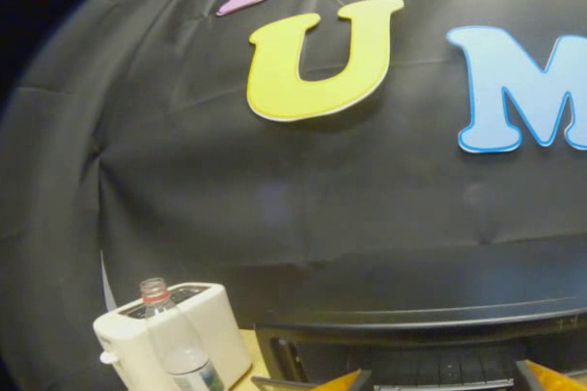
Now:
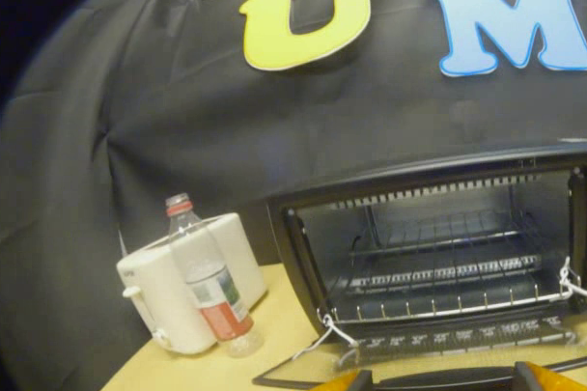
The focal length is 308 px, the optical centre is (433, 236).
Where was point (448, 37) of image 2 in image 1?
[471, 103]
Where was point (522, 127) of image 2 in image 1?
[540, 214]
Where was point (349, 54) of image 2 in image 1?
[360, 111]
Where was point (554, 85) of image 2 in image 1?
[578, 166]
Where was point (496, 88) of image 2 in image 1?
[517, 168]
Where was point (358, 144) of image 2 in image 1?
[361, 218]
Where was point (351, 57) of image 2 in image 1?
[363, 115]
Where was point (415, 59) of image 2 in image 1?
[432, 125]
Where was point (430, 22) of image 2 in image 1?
[452, 82]
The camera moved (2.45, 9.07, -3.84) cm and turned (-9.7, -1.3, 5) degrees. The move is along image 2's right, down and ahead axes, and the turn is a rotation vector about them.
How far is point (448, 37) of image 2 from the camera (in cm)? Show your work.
Same point in image 1: (471, 103)
Lens distortion: too large to triangulate
Estimated depth ≈ 51.2 cm
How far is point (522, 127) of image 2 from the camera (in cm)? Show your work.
Same point in image 1: (540, 214)
Lens distortion: too large to triangulate
Estimated depth ≈ 56.8 cm
